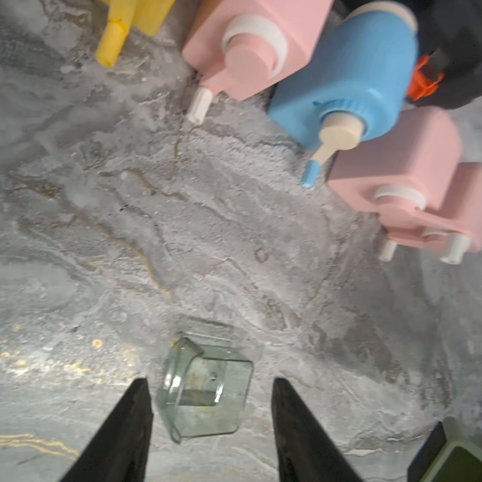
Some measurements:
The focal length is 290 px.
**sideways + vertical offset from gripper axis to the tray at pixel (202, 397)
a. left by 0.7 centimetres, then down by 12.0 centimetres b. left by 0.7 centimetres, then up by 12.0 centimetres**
a. left by 0.7 centimetres, then down by 12.0 centimetres

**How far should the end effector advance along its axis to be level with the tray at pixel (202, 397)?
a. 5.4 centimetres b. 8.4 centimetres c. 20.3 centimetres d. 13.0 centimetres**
b. 8.4 centimetres

